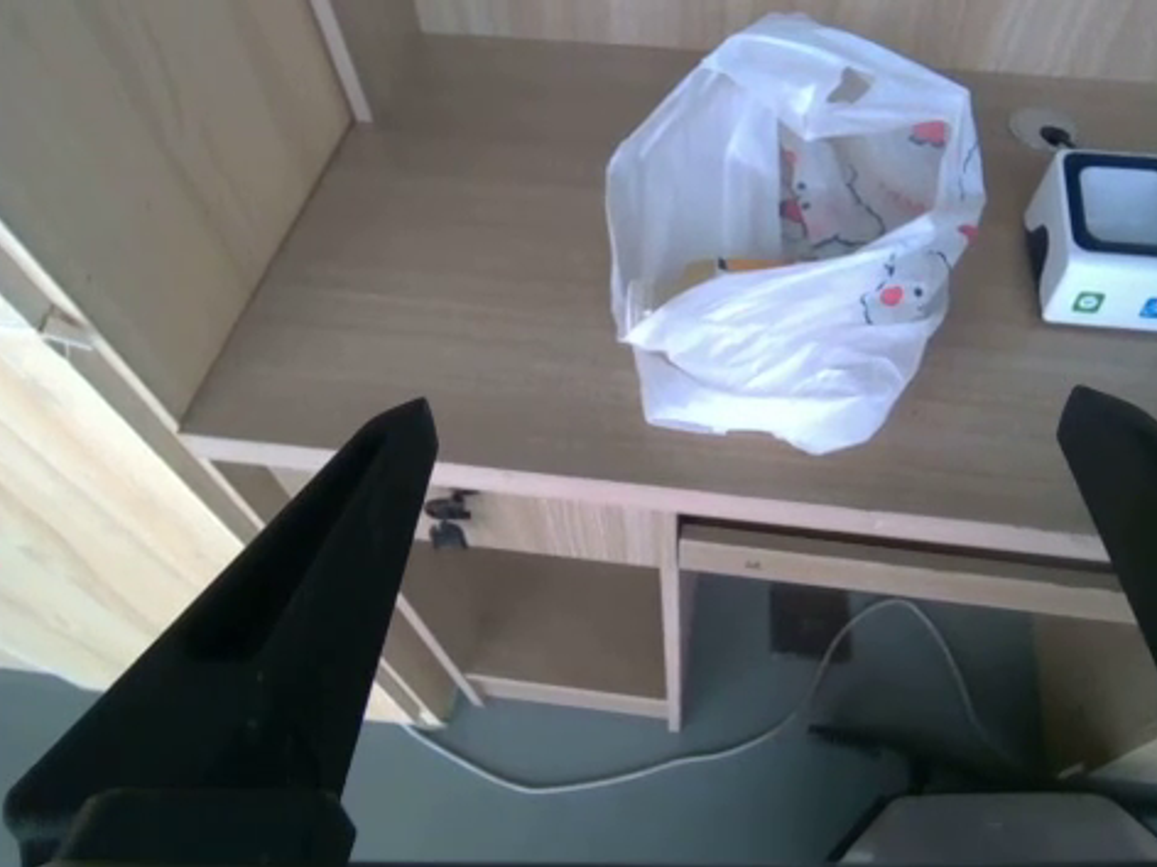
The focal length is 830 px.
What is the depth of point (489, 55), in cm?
73.8
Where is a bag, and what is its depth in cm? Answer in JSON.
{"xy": [797, 170], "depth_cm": 61.4}
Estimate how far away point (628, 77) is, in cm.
71.9
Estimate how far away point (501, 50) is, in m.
0.740
